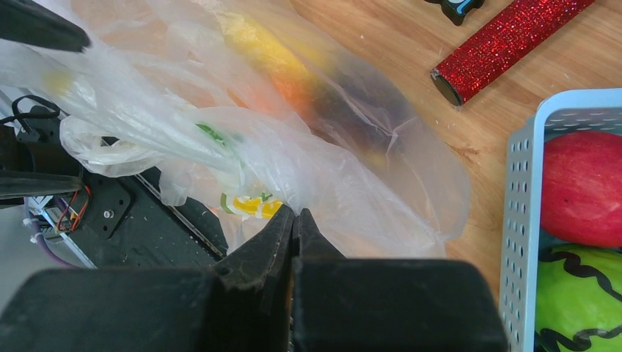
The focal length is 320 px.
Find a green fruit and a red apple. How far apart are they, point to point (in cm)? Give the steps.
Green fruit: at (579, 301), depth: about 18.6 cm
Red apple: at (582, 184), depth: about 19.1 cm
Difference in the image plane: about 7.0 cm
Depth difference = 19.1 - 18.6 = 0.5 cm
Total distance = sqrt(difference in the image plane^2 + depth difference^2) = sqrt(7.0^2 + 0.5^2) = 7.0 cm
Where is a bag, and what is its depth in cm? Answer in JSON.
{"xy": [344, 169], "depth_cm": 15.0}
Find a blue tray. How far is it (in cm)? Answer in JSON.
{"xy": [524, 191], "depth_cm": 21.3}
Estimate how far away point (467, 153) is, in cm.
27.4
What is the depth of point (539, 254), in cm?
22.3
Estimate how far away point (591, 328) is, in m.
0.180
